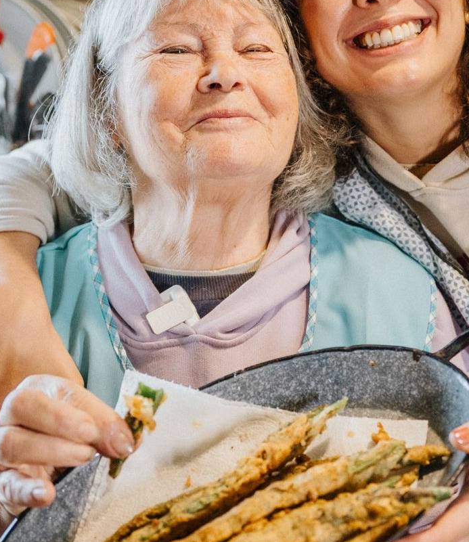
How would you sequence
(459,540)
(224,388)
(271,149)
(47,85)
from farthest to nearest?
(47,85) > (271,149) > (224,388) > (459,540)

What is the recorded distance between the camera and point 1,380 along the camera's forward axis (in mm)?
1008

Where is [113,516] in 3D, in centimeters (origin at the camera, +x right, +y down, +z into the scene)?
(-10, 20, 85)

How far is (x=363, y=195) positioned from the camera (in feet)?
4.05

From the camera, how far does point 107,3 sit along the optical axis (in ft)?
3.99

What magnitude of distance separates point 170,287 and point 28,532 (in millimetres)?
405

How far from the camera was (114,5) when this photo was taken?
47.0 inches

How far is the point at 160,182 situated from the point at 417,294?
31 cm

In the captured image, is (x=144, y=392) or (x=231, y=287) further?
(x=231, y=287)

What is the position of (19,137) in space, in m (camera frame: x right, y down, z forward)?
(-0.38, -0.24, 1.86)

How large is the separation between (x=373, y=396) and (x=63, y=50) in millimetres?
1151

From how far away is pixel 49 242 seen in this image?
1.28 m

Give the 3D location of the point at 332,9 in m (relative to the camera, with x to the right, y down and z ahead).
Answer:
(0.11, -0.30, 1.15)

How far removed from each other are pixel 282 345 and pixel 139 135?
10.8 inches

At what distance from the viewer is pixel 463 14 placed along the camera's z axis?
1.20 meters

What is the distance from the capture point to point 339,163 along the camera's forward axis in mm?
1279

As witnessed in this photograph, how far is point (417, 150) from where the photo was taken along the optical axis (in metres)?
1.22

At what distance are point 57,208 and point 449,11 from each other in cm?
55

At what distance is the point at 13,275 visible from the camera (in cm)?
111

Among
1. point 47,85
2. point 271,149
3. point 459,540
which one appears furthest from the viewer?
point 47,85

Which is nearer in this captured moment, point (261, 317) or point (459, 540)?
point (459, 540)

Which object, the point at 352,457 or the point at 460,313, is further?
the point at 460,313

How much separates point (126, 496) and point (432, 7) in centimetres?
63
